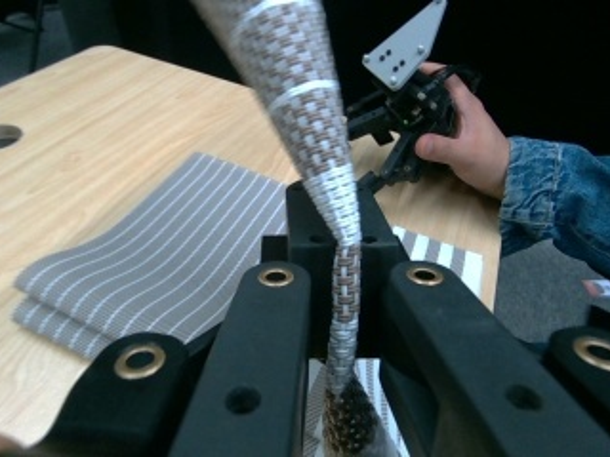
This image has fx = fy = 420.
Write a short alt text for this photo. A black gripper holds a woven strip above a table with striped fabric, while a hand holds another device nearby.
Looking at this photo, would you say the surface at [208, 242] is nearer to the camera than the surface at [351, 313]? No
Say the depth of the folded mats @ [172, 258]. The folded mats @ [172, 258] sits about 342 millimeters away.
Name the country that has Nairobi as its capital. Nairobi is the capital of Kenya.
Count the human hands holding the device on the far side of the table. One
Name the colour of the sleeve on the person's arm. Blue
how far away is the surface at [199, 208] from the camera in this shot 390 millimeters or so.
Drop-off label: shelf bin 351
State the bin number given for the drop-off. 351
